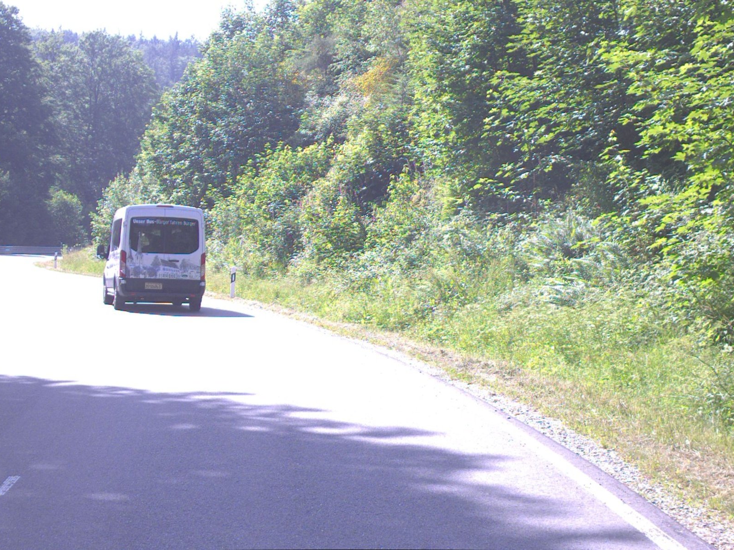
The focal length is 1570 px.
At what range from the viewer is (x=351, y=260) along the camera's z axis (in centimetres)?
4165

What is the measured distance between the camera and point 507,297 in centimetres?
2933

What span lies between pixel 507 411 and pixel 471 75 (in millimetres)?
23709

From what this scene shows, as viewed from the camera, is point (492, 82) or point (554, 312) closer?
point (554, 312)

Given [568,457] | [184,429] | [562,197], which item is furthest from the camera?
[562,197]

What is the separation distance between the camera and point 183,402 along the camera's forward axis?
50.4 feet

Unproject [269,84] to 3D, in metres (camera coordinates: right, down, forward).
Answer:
(-4.55, -8.80, 72.86)

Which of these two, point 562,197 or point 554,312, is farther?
point 562,197

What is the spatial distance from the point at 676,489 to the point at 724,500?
0.60 meters

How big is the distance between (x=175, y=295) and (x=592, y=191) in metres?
9.51

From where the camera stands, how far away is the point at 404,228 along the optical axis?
42.5 metres

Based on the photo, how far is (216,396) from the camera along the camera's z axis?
16.0m

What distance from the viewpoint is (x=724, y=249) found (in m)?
20.7

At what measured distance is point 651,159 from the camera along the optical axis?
30586mm

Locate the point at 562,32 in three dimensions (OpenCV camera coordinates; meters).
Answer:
(4.00, -4.95, 32.28)

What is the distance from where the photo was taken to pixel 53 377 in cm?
1800

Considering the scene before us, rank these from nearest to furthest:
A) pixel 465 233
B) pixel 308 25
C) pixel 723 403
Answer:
1. pixel 723 403
2. pixel 465 233
3. pixel 308 25

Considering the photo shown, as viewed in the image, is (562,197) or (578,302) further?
(562,197)

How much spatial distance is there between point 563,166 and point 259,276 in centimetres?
1995

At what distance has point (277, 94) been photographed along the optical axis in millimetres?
76087

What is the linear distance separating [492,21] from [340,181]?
13363 mm

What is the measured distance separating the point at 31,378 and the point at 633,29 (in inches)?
610

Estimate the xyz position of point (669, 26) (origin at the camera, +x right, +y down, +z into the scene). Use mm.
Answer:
(4957, -4052, 25835)
